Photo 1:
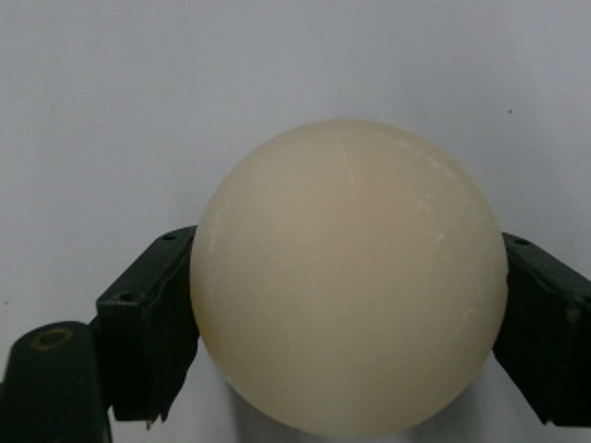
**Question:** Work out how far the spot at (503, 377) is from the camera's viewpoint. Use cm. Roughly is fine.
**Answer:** 11

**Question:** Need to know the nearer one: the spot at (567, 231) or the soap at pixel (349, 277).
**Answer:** soap at pixel (349, 277)

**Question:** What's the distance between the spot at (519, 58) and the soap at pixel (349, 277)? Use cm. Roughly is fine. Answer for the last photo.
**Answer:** 11

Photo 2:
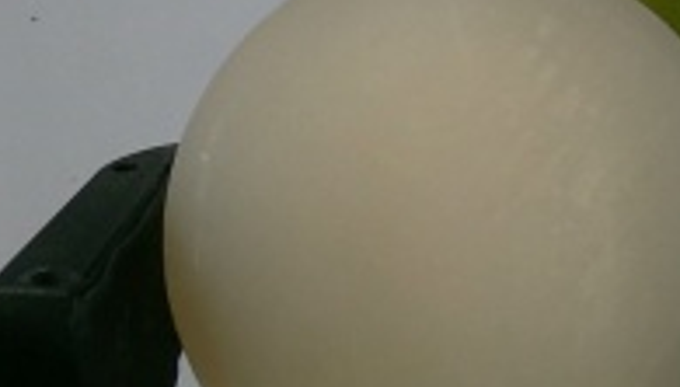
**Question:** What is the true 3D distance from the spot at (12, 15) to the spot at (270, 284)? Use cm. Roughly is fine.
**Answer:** 16

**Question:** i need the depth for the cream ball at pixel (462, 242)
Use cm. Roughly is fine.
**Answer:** 7

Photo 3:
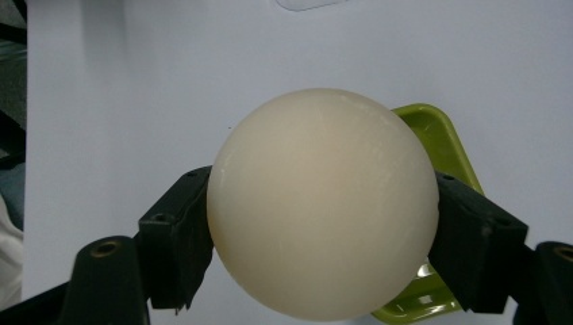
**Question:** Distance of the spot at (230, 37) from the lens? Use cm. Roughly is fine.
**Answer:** 27

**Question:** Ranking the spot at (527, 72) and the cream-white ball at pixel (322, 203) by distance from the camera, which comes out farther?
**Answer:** spot at (527, 72)

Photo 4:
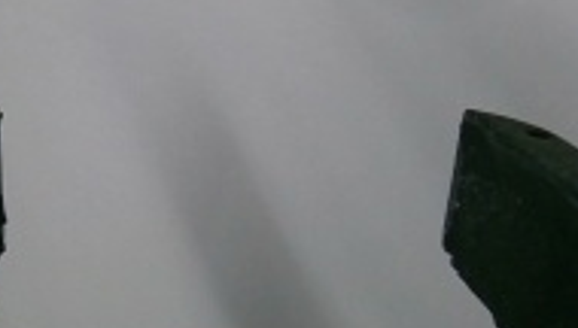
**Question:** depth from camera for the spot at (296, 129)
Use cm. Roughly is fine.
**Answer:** 18

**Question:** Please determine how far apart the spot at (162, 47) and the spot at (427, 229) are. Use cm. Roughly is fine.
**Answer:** 8

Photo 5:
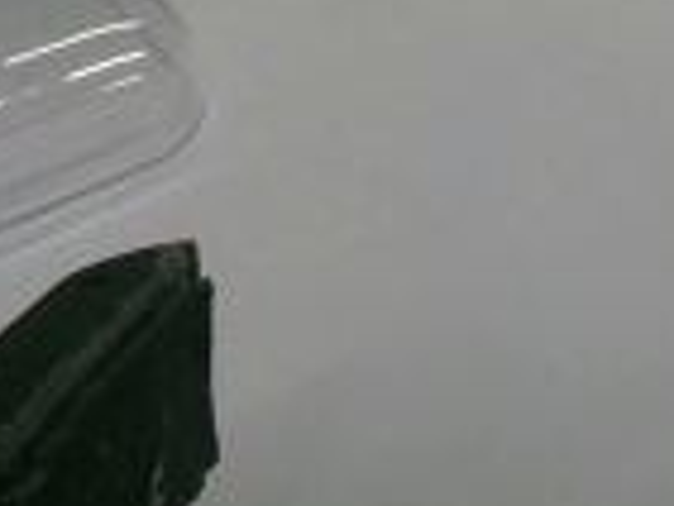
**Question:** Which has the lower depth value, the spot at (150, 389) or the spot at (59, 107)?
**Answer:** spot at (150, 389)

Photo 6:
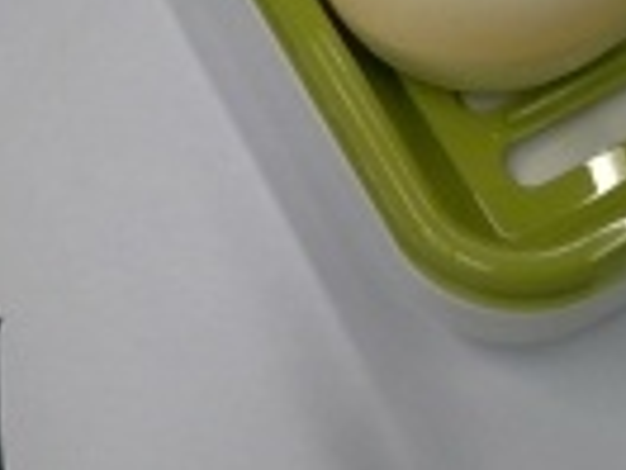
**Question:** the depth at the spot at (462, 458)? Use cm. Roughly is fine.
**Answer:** 18

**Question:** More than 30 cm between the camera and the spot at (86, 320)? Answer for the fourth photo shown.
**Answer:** Nope

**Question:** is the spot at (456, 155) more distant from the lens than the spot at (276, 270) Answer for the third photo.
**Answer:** Yep

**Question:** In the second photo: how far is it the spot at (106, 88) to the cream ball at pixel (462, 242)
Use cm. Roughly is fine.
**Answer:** 15

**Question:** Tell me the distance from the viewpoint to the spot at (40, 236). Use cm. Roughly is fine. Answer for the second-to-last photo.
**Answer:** 23

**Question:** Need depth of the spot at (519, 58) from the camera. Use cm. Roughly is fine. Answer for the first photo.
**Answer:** 12

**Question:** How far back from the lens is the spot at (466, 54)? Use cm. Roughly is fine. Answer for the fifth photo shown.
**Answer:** 26

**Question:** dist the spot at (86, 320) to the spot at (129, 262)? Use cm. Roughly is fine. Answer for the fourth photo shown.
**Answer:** 2

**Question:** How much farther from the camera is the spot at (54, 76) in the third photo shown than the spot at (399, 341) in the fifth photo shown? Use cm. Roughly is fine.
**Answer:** 7

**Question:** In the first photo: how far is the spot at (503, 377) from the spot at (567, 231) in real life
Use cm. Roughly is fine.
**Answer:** 5

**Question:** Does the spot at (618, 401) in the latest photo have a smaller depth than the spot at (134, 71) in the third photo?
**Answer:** Yep

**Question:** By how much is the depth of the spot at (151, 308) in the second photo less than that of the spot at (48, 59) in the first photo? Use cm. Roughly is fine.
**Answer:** 5

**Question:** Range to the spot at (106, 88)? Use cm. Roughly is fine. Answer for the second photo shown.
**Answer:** 20

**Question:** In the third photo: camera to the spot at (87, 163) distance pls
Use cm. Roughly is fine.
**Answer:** 24

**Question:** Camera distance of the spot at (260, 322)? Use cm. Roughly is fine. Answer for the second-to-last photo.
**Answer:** 21

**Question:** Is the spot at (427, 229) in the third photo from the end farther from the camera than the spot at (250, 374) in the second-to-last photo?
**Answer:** Nope

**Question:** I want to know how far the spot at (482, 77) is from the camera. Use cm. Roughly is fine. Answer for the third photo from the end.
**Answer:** 18

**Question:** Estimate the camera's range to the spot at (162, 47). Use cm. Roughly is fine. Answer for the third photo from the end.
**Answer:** 18

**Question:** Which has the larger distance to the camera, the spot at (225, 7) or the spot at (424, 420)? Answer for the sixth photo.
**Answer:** spot at (225, 7)

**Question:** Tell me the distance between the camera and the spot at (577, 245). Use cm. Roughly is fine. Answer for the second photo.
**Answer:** 7

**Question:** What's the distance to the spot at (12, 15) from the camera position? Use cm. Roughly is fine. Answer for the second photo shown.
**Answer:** 21

